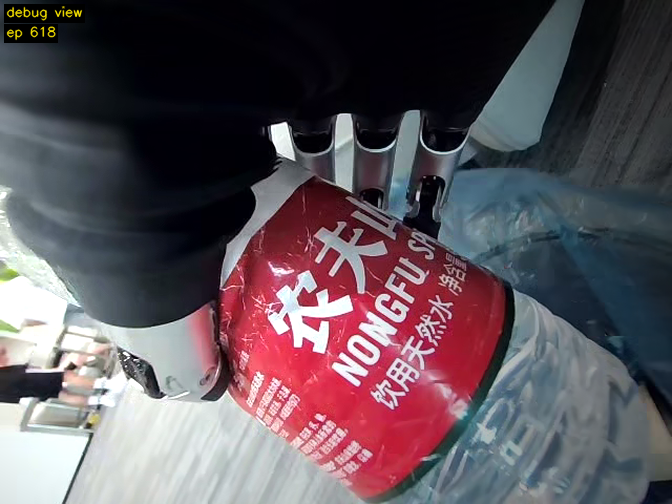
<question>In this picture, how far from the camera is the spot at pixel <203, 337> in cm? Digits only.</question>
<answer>7.4</answer>
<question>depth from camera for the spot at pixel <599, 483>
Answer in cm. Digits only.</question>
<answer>7.3</answer>
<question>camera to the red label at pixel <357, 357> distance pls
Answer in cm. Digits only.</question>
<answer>7.3</answer>
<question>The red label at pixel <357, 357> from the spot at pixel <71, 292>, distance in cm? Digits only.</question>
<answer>6.1</answer>
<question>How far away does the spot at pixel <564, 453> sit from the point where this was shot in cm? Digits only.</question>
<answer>7.3</answer>
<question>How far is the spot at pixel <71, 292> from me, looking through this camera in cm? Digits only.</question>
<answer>6.4</answer>
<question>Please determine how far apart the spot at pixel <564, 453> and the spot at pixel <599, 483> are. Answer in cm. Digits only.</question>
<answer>1.2</answer>
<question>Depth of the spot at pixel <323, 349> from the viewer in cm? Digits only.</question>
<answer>7.4</answer>
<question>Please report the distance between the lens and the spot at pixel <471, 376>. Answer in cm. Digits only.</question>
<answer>7.3</answer>
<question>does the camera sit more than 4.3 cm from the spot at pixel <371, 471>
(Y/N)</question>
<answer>Y.</answer>
